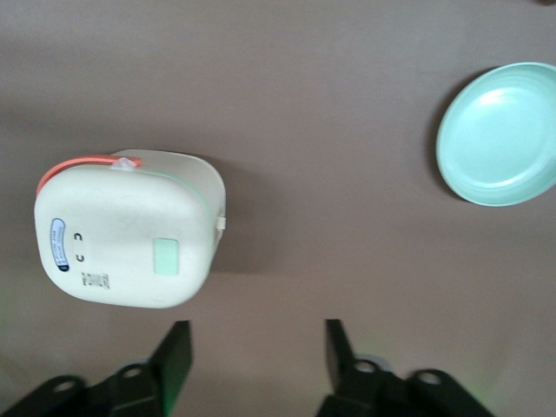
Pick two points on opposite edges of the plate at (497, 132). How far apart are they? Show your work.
Physical size ≈ 19.5 cm
Edges: (496, 69), (496, 205)
Apparent size = 205 - 69 = 136 px
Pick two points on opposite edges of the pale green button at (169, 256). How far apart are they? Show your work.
Physical size ≈ 2.5 cm
Edges: (155, 256), (178, 256)
Apparent size = 178 - 155 = 23 px
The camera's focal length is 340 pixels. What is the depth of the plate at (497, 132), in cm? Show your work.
Distance from the camera = focal length * physical size / apparent size = 340 * 19.5 / 136 = 48.8 cm
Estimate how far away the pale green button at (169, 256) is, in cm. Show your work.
Distance from the camera = focal length * physical size / apparent size = 340 * 2.5 / 23 = 37.0 cm
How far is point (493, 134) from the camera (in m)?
0.48
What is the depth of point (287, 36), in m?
0.45
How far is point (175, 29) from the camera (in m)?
0.45
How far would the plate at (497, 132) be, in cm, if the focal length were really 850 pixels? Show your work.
Distance from the camera = focal length * physical size / apparent size = 850 * 19.5 / 136 = 121.9 cm
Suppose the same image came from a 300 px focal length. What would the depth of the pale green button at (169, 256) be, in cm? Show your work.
Distance from the camera = focal length * physical size / apparent size = 300 * 2.5 / 23 = 32.6 cm
